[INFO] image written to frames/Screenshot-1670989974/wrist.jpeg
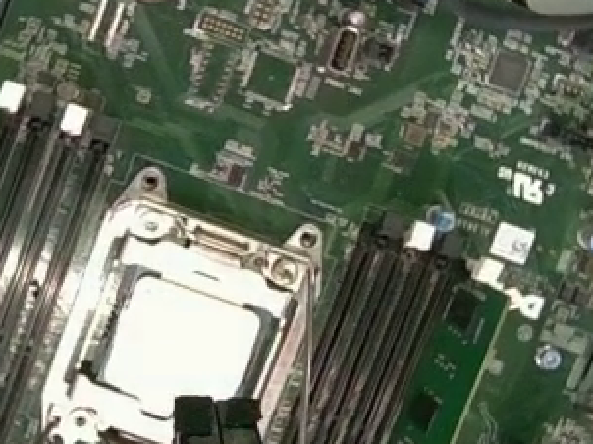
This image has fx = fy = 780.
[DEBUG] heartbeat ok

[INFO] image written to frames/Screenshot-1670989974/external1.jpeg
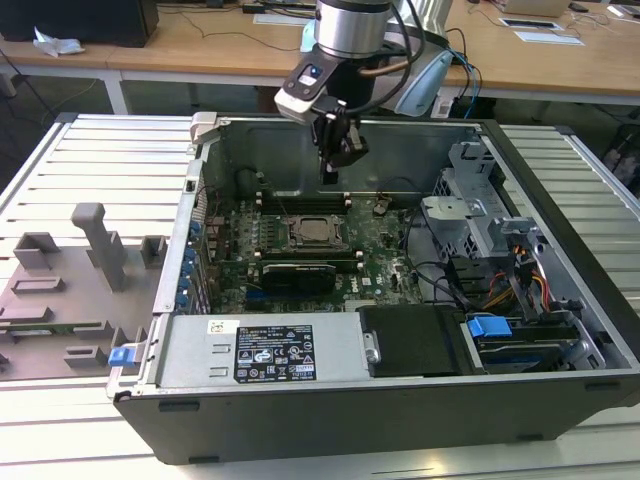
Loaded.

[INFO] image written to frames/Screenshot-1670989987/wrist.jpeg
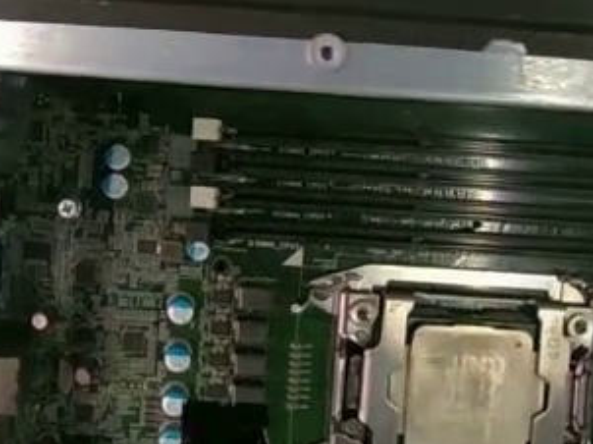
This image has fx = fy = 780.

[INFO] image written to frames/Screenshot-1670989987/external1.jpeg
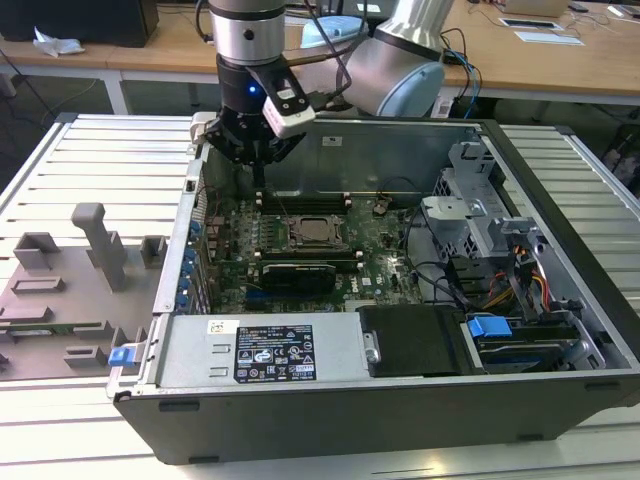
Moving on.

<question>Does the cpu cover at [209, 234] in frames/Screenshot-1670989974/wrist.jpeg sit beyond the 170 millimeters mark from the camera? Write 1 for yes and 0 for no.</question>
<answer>1</answer>
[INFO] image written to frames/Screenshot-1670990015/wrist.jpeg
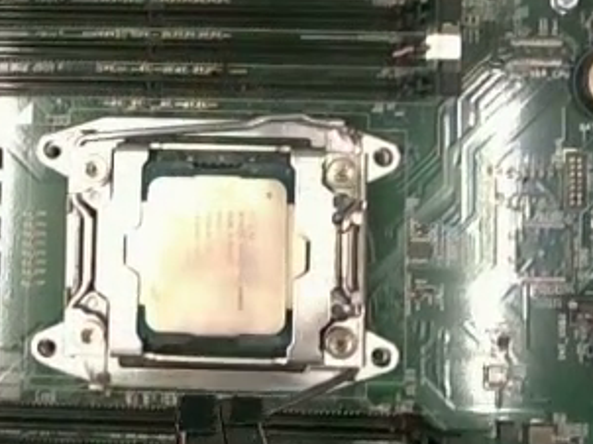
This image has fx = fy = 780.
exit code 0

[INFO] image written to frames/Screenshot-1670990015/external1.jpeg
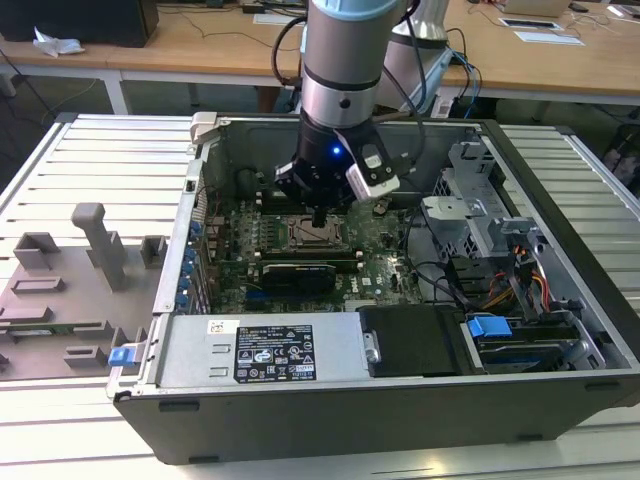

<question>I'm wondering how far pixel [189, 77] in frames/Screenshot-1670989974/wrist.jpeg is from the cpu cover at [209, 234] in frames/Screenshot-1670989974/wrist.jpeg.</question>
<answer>~51 millimeters.</answer>
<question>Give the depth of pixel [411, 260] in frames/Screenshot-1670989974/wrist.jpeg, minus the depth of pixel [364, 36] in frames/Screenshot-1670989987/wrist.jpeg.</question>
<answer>164 millimeters.</answer>
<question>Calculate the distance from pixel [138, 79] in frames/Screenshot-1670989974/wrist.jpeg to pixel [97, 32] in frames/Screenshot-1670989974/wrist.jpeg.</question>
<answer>~20 millimeters.</answer>
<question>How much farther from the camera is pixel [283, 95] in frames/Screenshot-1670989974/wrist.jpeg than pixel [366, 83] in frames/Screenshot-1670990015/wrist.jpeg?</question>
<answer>33 millimeters.</answer>
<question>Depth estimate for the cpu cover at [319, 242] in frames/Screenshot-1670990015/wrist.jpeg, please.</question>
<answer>~219 millimeters.</answer>
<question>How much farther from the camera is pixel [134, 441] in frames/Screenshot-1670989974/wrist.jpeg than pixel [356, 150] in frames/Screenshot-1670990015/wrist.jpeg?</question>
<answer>40 millimeters.</answer>
